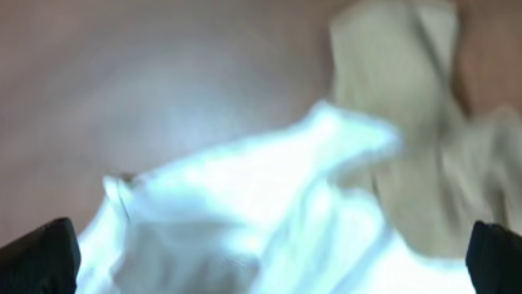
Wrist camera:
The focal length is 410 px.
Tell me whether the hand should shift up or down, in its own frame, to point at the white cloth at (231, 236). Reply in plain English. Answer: Shift down.
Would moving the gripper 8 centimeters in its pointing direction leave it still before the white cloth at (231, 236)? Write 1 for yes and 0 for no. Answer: 1
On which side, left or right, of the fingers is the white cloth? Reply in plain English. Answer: Pretty sure it's left.
